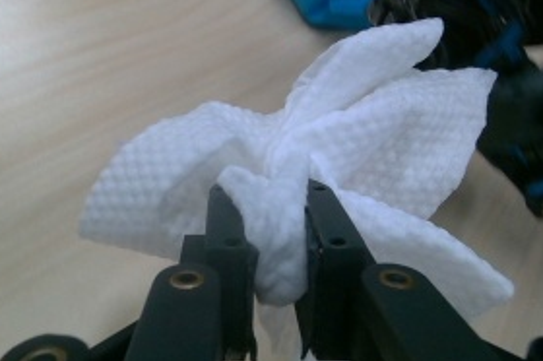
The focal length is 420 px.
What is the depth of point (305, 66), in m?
0.296
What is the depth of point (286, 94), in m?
0.273
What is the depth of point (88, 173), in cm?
20.3
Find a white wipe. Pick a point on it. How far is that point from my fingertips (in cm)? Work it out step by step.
Where the fingertips would meet: pixel (263, 214), depth ≈ 11.4 cm
White wipe: pixel (373, 131), depth ≈ 11.1 cm
Forward = object depth - fingertip depth = 11.1 - 11.4 = -0.3 cm
Right of the fingertips ≈ 2.9 cm
Down from the fingertips ≈ -2.2 cm
Distance = sqrt(forward^2 + right^2 + down^2) = sqrt((-0.3)^2 + 2.9^2 + (-2.2)^2) = 3.7 cm
